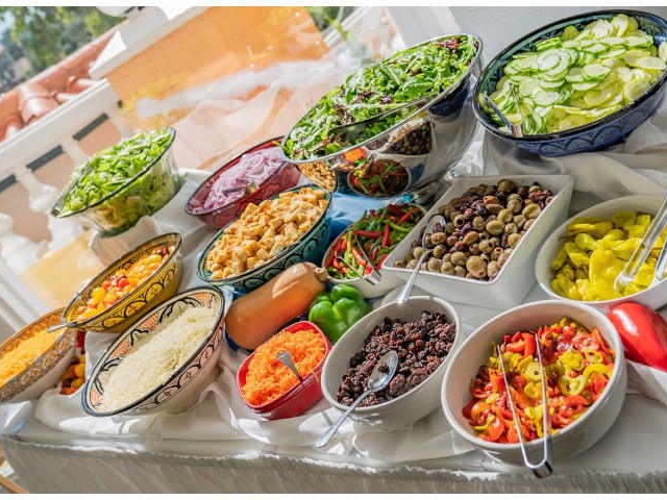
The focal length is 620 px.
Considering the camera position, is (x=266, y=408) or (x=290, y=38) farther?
(x=290, y=38)

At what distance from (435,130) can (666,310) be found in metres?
0.58

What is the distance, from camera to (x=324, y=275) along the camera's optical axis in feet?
4.77

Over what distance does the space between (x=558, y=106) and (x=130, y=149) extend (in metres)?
1.54

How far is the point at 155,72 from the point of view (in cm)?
398

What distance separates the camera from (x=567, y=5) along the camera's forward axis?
158cm

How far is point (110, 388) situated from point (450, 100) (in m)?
1.05

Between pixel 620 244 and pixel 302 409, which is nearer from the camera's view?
pixel 620 244

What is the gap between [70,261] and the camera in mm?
5397

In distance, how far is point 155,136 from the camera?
223 centimetres

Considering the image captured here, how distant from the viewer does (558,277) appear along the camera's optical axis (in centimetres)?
109

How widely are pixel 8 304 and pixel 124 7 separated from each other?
1.78 metres

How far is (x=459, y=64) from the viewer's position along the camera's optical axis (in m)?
1.38

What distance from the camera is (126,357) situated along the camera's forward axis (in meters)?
1.59

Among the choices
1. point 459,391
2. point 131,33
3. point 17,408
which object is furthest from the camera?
point 131,33

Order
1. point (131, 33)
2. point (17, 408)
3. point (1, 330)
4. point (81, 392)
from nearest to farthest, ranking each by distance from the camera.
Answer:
point (81, 392), point (17, 408), point (1, 330), point (131, 33)

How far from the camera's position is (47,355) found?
1.83 metres

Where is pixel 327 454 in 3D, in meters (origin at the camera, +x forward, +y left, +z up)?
(1.18, 0.01, -0.39)

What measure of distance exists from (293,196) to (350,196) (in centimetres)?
28

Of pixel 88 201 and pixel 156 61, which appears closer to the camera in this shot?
pixel 88 201

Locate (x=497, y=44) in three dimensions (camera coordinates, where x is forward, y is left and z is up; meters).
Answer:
(1.72, -0.46, 0.58)

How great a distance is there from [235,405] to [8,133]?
4.69m

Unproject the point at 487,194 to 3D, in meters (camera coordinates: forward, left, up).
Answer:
(1.28, -0.32, 0.12)
